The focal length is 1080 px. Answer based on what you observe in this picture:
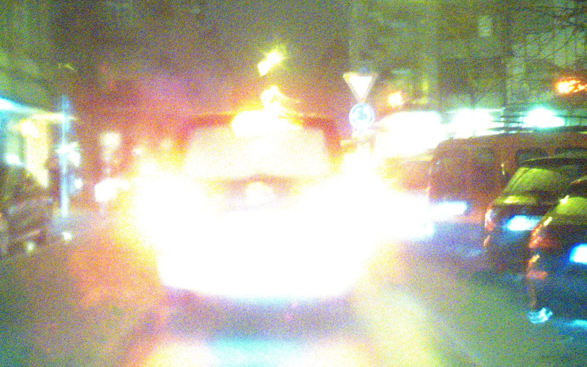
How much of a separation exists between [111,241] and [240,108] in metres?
10.8

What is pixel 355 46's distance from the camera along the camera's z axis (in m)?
26.4

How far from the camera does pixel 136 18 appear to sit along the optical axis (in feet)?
201

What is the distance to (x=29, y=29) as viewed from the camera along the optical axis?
3424 centimetres

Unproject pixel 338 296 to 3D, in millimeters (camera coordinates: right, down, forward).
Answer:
(420, 1043, 10052)

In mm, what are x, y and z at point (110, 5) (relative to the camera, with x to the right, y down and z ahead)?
(-10217, -9899, 60149)

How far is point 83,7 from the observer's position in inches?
2360

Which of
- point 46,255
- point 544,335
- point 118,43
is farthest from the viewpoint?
point 118,43

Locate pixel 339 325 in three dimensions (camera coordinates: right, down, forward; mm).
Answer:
(417, 1291, 9853)

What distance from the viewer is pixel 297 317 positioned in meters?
9.98

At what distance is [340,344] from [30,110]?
980 inches

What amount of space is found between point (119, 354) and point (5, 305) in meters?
3.31

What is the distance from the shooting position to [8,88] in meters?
32.0

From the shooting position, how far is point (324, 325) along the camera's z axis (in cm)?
983

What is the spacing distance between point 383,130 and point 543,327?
60.9 ft

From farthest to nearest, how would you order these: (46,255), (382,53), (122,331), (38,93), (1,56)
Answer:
(38,93) → (1,56) → (382,53) → (46,255) → (122,331)

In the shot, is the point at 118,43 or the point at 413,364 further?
the point at 118,43

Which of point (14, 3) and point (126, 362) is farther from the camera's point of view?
point (14, 3)

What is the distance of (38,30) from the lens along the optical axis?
36.6m

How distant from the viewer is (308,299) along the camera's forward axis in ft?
32.2

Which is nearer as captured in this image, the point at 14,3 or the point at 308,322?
the point at 308,322

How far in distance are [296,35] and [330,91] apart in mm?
1597

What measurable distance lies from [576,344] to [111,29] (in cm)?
5419
